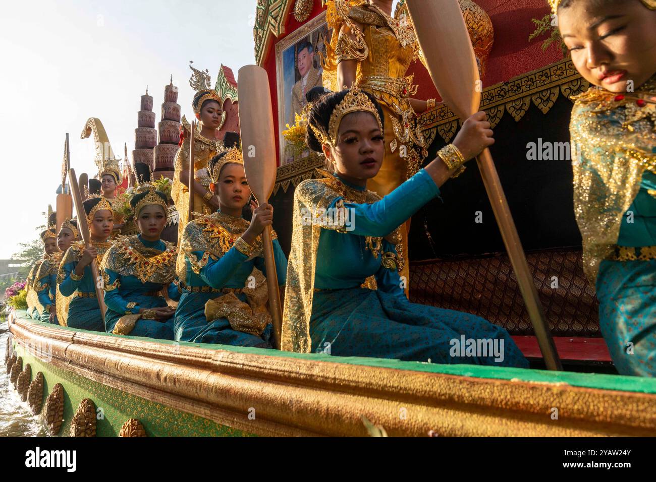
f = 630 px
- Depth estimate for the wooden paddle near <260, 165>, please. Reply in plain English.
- I'd say 2.88 m.
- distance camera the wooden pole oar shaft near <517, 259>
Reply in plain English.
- Its depth is about 1.94 m.
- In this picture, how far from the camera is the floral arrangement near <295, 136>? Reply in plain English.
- I'd estimate 4.10 m.
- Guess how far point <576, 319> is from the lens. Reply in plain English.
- The camera is 3.26 m from point <576, 319>.
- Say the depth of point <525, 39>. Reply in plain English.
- I'd say 4.25 m.
